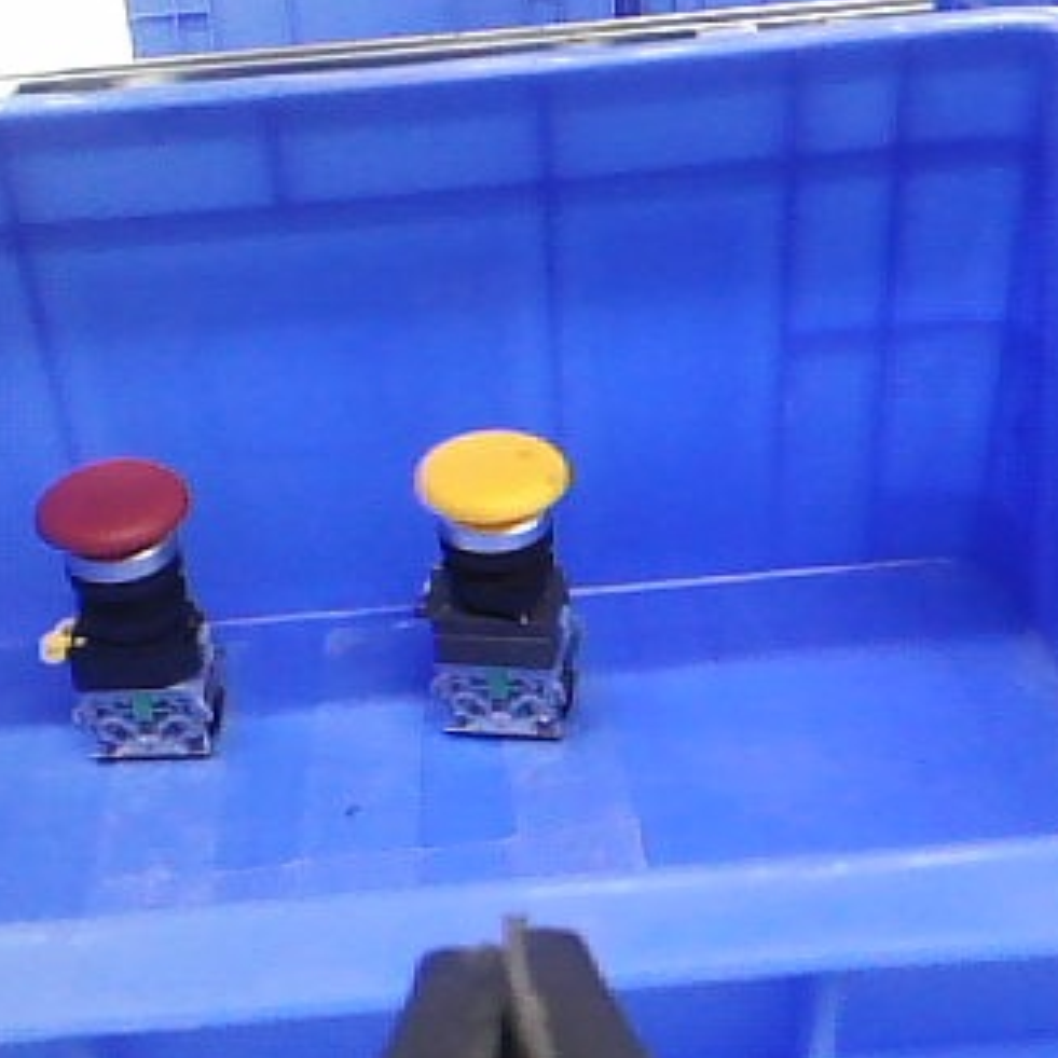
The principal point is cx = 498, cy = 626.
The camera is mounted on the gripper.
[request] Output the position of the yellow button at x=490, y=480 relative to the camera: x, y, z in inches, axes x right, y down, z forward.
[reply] (-0.1, -1.4, 15.1)
